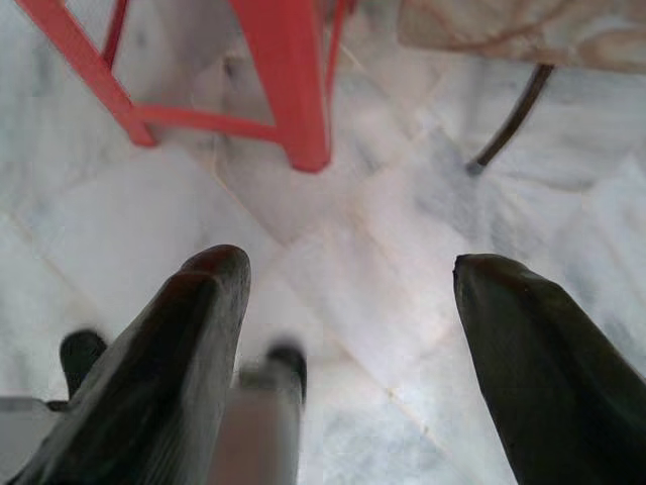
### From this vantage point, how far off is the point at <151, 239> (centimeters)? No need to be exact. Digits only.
66

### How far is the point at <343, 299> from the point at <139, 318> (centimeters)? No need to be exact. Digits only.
60

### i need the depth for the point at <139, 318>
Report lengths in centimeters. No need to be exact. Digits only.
7

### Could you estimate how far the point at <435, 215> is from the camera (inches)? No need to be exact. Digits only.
27

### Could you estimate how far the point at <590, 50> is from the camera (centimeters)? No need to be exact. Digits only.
42

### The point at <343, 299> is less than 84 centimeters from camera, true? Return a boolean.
true

